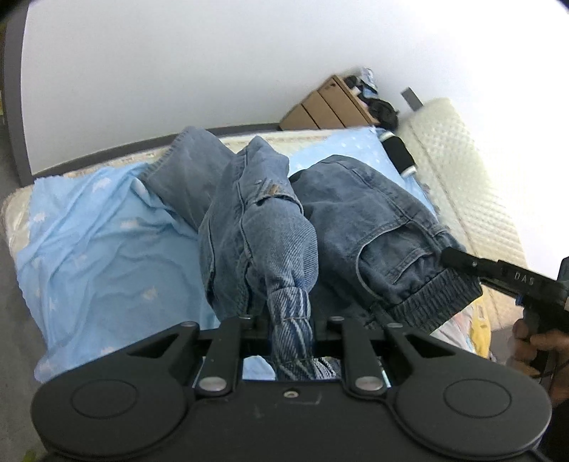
farthest of pixel (170, 73) and pixel (186, 175):
Pixel (170, 73)
pixel (373, 376) distance from lens:
6.1cm
camera-to-pixel (200, 49) distance:
68.6cm
pixel (170, 73) / pixel (200, 49) distance:
13.6cm
pixel (429, 37) z distance from camera:
114.2cm
pixel (454, 129) z distance from camera:
127.2cm
direct distance pixel (429, 37)–pixel (347, 123):
88.8cm
